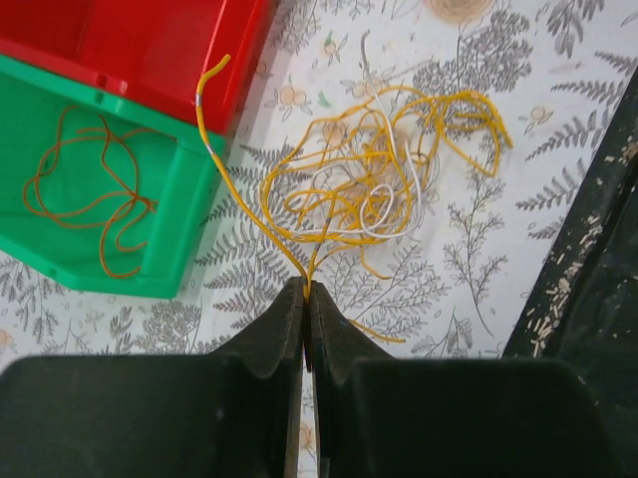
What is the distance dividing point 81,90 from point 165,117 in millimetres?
50

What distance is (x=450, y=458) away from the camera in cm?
2.9

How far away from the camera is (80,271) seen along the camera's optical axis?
0.247 meters

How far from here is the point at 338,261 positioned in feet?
0.894

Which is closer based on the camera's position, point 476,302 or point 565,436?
point 565,436

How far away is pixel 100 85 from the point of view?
225mm

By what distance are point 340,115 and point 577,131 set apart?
14.5 centimetres

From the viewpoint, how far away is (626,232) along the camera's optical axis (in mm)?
229

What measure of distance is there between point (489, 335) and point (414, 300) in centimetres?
5.1

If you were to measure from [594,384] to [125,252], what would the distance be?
337 mm

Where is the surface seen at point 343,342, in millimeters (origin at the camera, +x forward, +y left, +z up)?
(86, -7, -22)

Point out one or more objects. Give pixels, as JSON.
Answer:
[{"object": "orange-brown strand", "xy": [91, 199]}, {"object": "yellow strand", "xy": [234, 190]}]

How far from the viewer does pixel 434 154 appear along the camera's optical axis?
25.1 centimetres

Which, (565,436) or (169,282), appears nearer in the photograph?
(565,436)

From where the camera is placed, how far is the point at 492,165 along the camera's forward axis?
24.2cm

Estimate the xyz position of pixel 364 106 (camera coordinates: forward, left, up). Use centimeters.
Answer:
(26.2, -3.6, 9.2)

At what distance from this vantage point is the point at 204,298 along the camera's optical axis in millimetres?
304

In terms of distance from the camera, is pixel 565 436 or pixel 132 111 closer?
pixel 565 436
